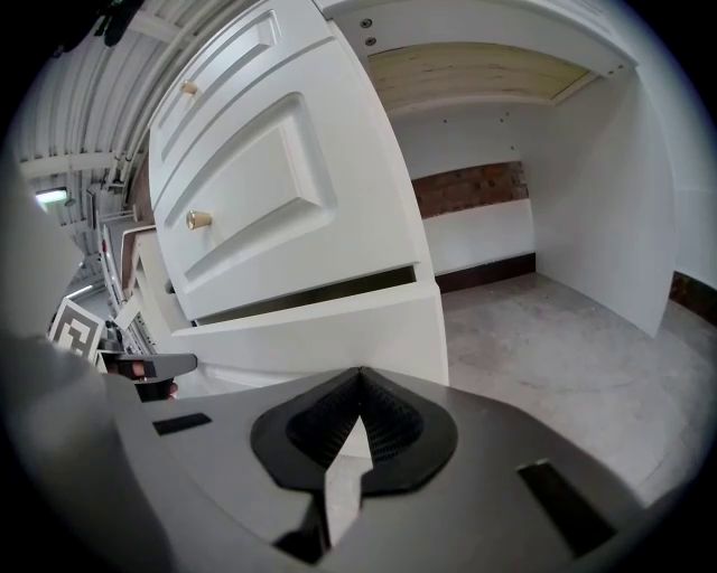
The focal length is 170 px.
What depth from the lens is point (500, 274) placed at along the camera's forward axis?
635 millimetres

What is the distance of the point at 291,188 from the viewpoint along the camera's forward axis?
11.7cm

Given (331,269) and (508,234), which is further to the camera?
(508,234)

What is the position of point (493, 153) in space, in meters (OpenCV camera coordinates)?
(0.550, -0.540, 0.488)

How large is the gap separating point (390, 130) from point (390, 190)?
0.048 m

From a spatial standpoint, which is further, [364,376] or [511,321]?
[511,321]

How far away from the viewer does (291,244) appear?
131mm

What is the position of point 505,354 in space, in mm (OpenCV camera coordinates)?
(343, 167, 311)

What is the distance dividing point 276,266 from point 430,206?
0.705 metres

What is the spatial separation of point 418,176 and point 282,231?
689 mm

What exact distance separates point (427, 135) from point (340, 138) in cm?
72.5

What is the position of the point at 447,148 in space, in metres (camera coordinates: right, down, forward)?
(0.352, -0.551, 0.534)

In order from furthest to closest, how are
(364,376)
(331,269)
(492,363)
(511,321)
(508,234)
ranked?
(508,234), (511,321), (492,363), (331,269), (364,376)

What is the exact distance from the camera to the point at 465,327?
18.34 inches

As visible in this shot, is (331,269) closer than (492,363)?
Yes

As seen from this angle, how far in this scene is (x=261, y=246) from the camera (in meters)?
0.141

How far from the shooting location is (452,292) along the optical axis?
70.2 centimetres

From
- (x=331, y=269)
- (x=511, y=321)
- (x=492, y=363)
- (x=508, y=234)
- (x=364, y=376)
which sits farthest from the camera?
(x=508, y=234)

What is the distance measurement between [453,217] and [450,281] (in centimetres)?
27.6

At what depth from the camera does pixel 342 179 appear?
107 millimetres

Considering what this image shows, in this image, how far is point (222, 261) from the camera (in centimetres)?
16.0

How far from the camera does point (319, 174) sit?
110 mm

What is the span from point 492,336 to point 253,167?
1.908 ft
